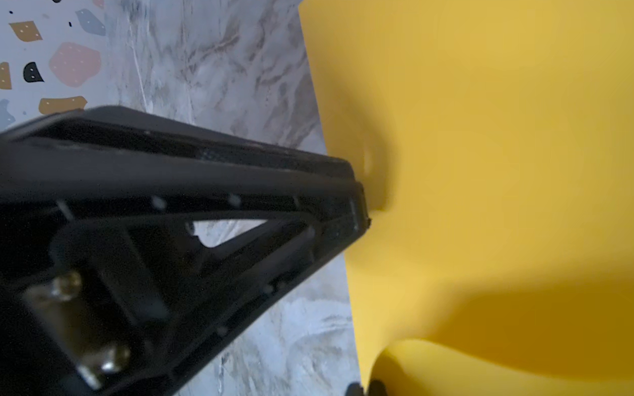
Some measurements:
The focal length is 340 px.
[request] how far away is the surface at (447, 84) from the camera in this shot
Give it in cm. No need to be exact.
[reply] Approx. 8 centimeters.
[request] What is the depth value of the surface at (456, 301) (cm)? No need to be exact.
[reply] Approx. 8 centimeters.
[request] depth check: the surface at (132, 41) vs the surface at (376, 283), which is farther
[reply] The surface at (132, 41).
